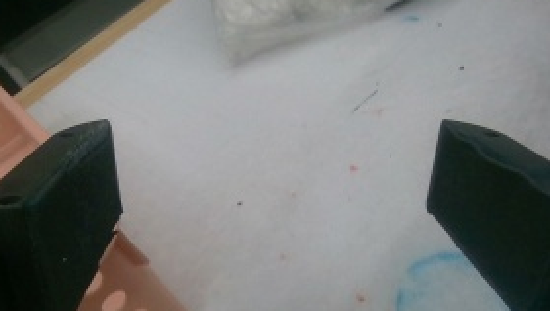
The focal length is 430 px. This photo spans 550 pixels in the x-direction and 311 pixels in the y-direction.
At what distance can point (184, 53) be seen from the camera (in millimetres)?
368

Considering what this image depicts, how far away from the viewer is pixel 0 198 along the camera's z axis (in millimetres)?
68

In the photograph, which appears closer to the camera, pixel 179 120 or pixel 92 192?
pixel 92 192

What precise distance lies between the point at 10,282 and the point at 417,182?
17.9 cm

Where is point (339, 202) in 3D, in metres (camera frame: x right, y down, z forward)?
(0.032, 0.024, 0.212)

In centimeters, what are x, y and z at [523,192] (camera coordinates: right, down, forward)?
(4.4, 0.7, 7.8)

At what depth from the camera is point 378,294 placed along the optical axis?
0.174 meters

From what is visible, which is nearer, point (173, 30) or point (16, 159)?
point (16, 159)

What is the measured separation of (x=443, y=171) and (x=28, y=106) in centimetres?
42.7

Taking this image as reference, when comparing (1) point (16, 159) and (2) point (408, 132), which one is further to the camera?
(1) point (16, 159)

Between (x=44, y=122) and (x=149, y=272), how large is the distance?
270 millimetres

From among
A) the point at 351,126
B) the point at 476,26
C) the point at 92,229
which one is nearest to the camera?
the point at 92,229

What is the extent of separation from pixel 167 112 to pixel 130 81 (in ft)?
0.248

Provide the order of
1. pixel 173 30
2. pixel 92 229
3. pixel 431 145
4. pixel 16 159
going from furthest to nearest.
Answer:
pixel 173 30, pixel 16 159, pixel 431 145, pixel 92 229

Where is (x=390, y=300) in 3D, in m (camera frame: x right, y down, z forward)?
(0.046, 0.059, 0.171)

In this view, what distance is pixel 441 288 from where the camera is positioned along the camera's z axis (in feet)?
0.554

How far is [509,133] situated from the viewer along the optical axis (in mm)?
211

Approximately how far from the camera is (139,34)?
0.425 metres

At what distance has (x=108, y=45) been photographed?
0.472m

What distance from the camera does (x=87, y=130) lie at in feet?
0.311

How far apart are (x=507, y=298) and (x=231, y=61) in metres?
0.285

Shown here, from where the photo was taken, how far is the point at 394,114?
0.799 ft

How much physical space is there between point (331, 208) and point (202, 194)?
0.251 feet
